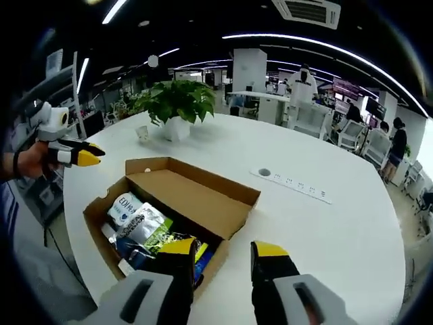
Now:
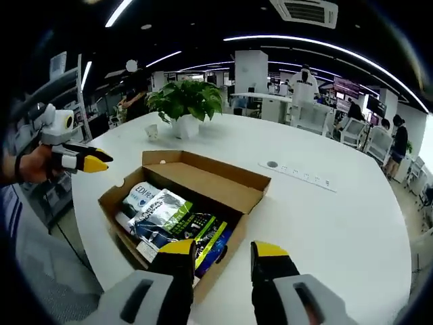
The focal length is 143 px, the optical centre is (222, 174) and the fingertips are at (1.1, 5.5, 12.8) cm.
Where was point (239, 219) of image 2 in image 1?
[220, 243]
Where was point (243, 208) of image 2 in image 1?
[224, 232]
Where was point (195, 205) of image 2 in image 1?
[175, 224]
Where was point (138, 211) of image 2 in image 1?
[120, 226]
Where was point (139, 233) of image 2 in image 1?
[119, 250]
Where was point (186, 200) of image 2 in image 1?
[166, 217]
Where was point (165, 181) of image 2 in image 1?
[147, 194]
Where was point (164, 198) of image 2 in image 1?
[145, 213]
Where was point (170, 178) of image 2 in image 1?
[150, 192]
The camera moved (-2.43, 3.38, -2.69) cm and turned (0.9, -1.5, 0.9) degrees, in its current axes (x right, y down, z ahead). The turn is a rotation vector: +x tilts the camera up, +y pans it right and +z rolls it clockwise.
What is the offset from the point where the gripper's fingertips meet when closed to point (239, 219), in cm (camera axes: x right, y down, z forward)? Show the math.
Match in image 1: (220, 243)
Lens distortion: too large to triangulate
Estimated depth ~ 22.0 cm
Right of the camera ~ 2.8 cm
Down from the camera ~ 7.2 cm
From the fingertips = (right, down, depth) - fingertips = (2.8, 7.2, 22.0) - (1.1, 5.5, 12.8) = (1.7, 1.7, 9.2) cm
Between the fingers? no
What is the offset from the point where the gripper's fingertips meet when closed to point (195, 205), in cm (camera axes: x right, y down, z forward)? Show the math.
Match in image 1: (175, 224)
Lens distortion: too large to triangulate
Estimated depth ~ 26.5 cm
Right of the camera ~ -5.1 cm
Down from the camera ~ 5.9 cm
From the fingertips = (right, down, depth) - fingertips = (-5.1, 5.9, 26.5) - (1.1, 5.5, 12.8) = (-6.2, 0.4, 13.7) cm
Between the fingers? no
